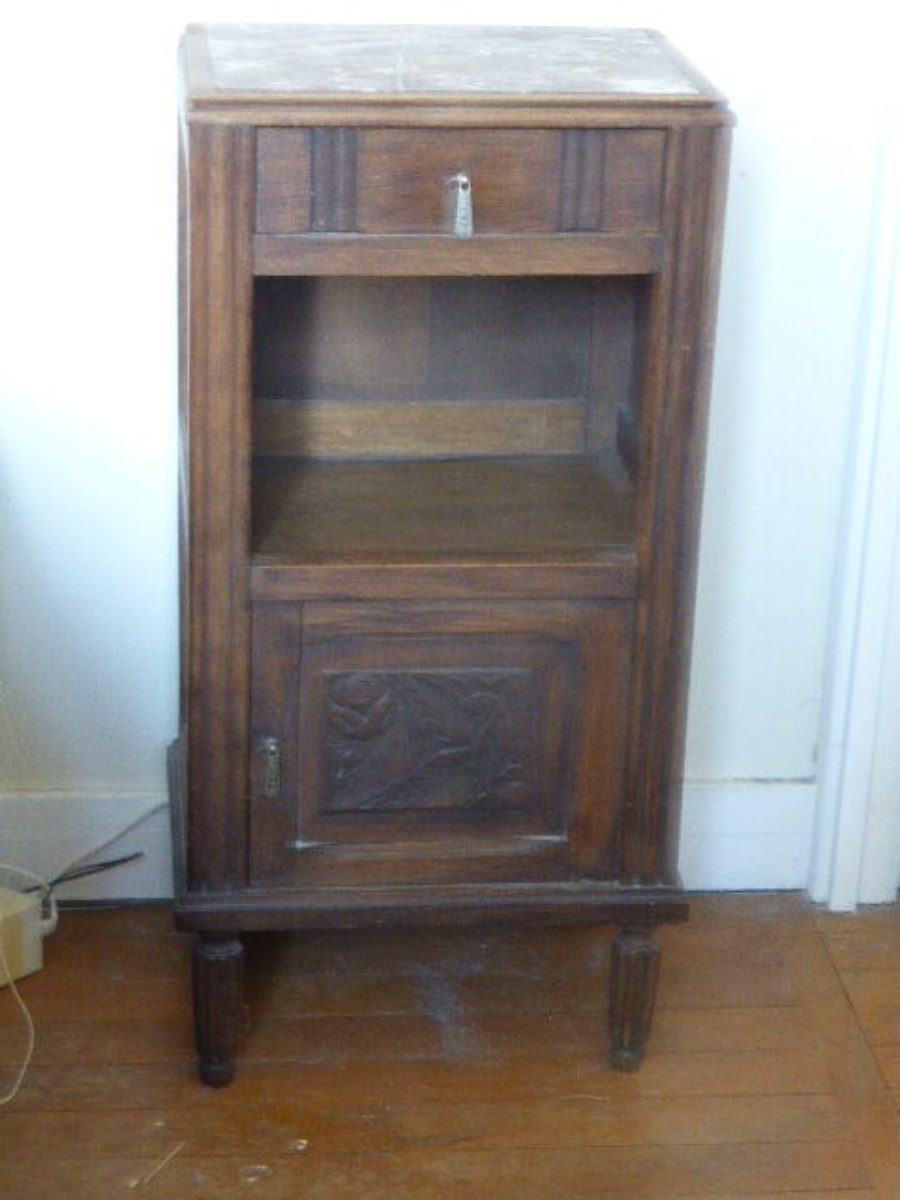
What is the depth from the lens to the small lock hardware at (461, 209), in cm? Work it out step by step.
Edges: (461, 171), (463, 238)
Real size parallel to the image plane ≈ 4.9 cm
Size in pixels = √((463 − 461)² + (238 − 171)²) = 67 px
Focal length ≈ 2940 px
Distance from the camera = focal length × real size ÷ size in pixels = 2940 × 4.9 ÷ 67 = 215.0 cm
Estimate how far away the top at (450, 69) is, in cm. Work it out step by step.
Edges: (182, 62), (692, 65)
Real size parallel to the image plane ≈ 39.8 cm
Size in pixels = √((692 − 182)² + (65 − 62)²) = 510 px
Distance from the camera = focal length × real size ÷ size in pixels = 2940 × 39.8 ÷ 510 = 229.4 cm
